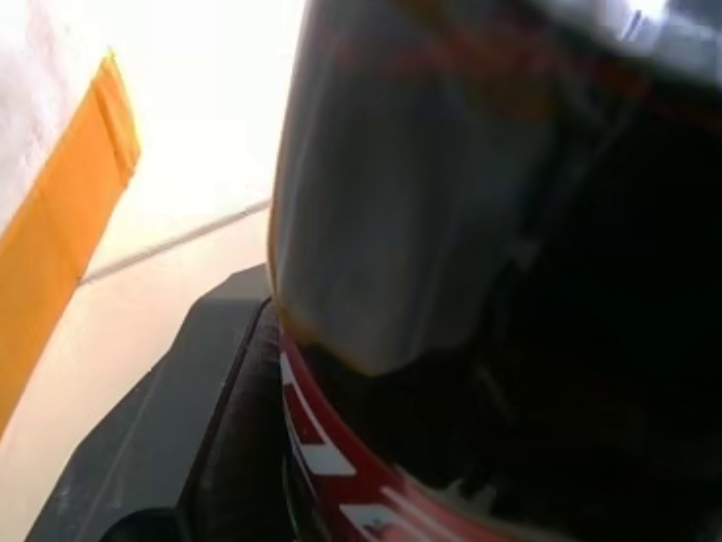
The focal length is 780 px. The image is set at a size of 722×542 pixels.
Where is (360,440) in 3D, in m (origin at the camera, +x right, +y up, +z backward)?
(0.000, -0.013, -0.059)

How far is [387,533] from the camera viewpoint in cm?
6.1

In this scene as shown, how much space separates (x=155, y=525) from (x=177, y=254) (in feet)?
0.422

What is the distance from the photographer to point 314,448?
2.53 inches

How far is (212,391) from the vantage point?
69 mm

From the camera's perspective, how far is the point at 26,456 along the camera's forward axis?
0.163 m

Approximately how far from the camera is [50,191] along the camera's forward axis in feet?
0.538

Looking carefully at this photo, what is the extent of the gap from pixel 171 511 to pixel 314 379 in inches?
0.56

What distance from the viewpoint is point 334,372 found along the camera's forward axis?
0.059 meters

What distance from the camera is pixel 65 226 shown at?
0.173 m

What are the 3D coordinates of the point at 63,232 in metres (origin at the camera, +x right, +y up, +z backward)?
(-0.062, 0.008, -0.173)

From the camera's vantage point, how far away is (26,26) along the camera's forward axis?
14.8 cm

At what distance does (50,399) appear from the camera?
169 mm

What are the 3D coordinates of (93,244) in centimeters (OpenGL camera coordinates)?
(-6.0, 0.6, -18.6)

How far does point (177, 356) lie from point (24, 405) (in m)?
0.110
